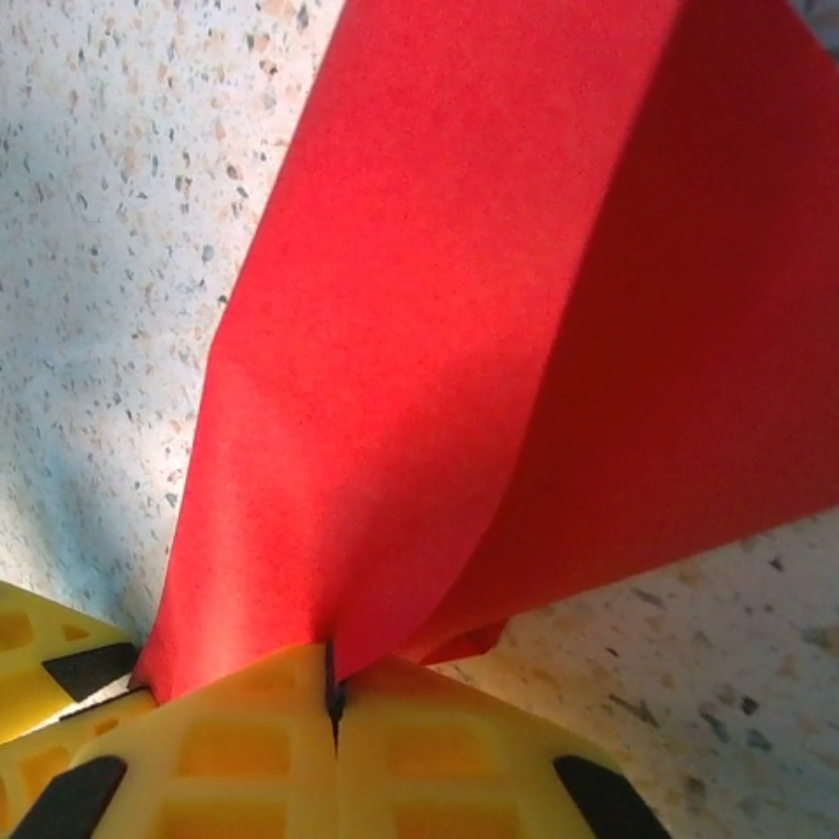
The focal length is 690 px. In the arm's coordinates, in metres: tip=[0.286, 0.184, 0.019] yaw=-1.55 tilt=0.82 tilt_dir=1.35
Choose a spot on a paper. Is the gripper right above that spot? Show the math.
Paper: pixel (466, 316)
Where the gripper would land: (402, 643)
Error right in the image ≈ 0.015 m
Error up in the image ≈ 0.050 m
Image right, in the arm's axes = (cos(yaw), sin(yaw)) = (cos(-1.55), sin(-1.55)) = (0.021, -1.000)
Image up, in the arm's axes = (-sin(yaw), cos(yaw)) = (1.000, 0.021)
Move = error right × image right + error up × image up = 0.015 × (0.021, -1.000) + 0.050 × (1.000, 0.021) = (0.050, -0.014) m
New position = tip + move = (0.286, 0.184) + (0.050, -0.014) = (0.336, 0.170) m
Distance to move = √(0.050² + (-0.014)²) = 0.052 m
Lined up (within 0.02 m)? 0.052 ≥ 0.02, so no
